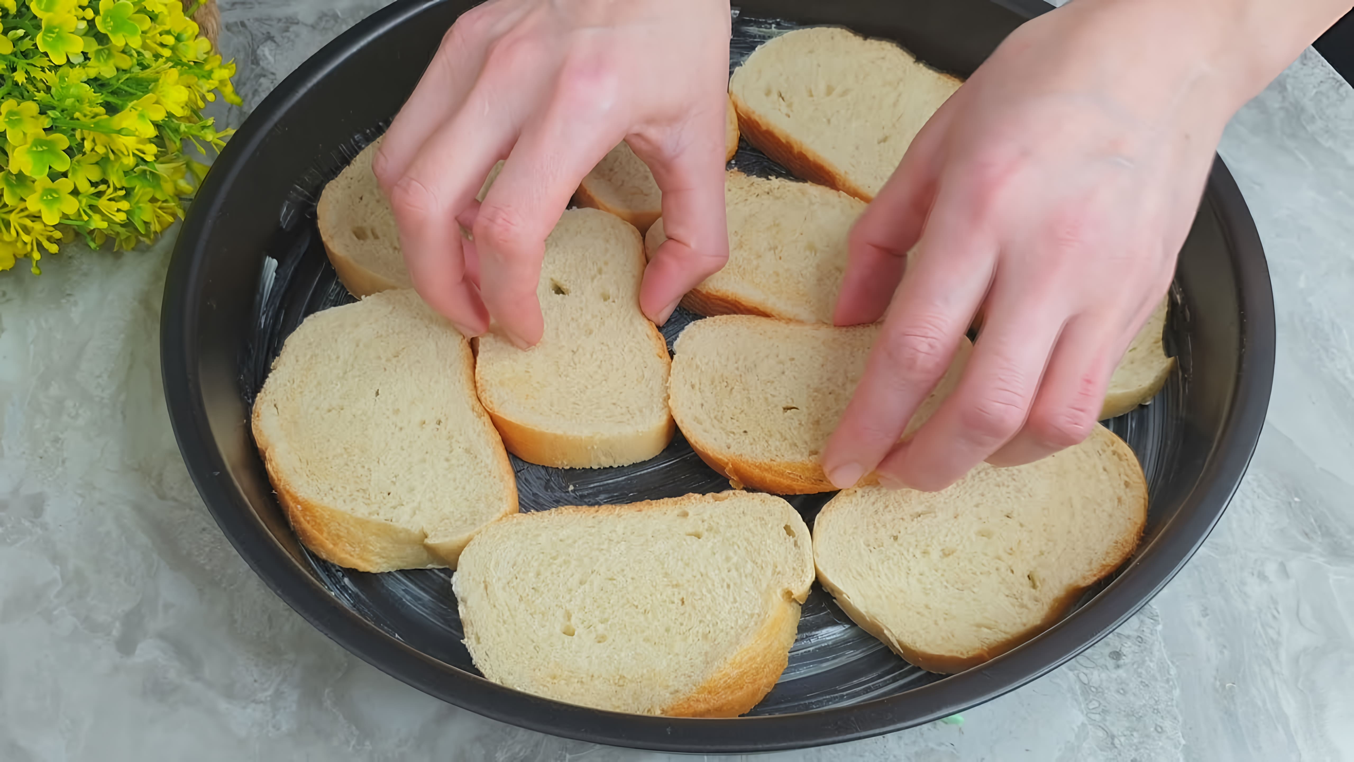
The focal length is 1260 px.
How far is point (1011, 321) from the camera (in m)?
0.299
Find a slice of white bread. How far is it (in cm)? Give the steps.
Position in the image: (639, 601)
Edges: (461, 612), (807, 593)
Size in the image = √((807 − 461)² + (612 − 593)²) = 347 px
Real size ≈ 10.0 cm
Distance = focal length × real size / size in the image = 1260 × 10.0 / 347 = 36.3 cm
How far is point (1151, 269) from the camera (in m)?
0.309
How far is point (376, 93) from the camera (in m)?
0.434
